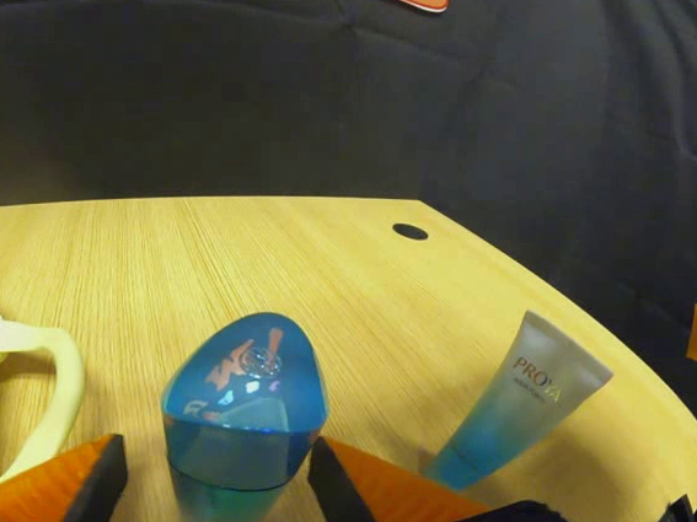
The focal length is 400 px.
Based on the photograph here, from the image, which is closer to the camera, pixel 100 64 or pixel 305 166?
pixel 100 64

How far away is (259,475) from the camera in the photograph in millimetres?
97

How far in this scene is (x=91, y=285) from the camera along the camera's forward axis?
295 millimetres

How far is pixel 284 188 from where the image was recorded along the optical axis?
0.61 meters

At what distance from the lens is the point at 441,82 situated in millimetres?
612

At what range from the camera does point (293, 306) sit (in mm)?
341

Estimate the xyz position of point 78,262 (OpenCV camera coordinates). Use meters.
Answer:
(-0.264, -0.001, 0.322)

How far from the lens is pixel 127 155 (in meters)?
0.45

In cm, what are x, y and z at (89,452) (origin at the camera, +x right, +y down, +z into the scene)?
(-8.5, 7.8, 10.0)

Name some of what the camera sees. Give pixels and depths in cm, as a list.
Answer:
- blue bottle (239, 423): 8.9 cm
- frosted tube (515, 397): 16.6 cm
- wooden desk (223, 257): 39.3 cm

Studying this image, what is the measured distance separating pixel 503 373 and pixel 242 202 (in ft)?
1.55

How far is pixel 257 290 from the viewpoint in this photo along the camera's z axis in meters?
0.35

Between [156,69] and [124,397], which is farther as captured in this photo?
[156,69]

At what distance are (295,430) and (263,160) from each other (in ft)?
1.72

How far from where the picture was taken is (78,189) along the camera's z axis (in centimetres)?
44.1

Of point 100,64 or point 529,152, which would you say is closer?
point 100,64

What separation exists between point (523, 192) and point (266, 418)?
39.35 inches

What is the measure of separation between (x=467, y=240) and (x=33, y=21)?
0.69m
